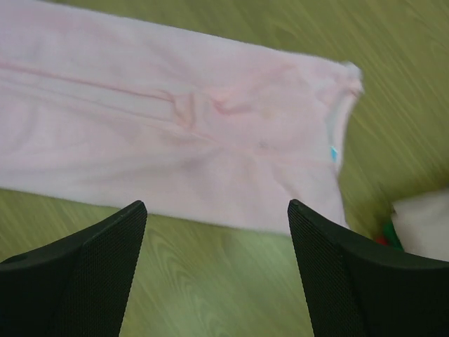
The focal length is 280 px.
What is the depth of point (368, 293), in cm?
6.6
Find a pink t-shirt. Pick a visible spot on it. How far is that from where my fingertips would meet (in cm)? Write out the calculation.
Where the fingertips would meet: pixel (215, 206), depth ≈ 14.9 cm
Pink t-shirt: pixel (175, 141), depth ≈ 33.5 cm
Ahead = object depth - fingertip depth = 33.5 - 14.9 = 18.6 cm
Right of the fingertips ≈ -5.5 cm
Down from the fingertips ≈ -5.4 cm
Distance = √(ahead² + right² + down²) = √(18.6² + (-5.5)² + (-5.4)²) = 20.1 cm
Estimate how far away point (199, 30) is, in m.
0.355
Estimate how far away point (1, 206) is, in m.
0.322
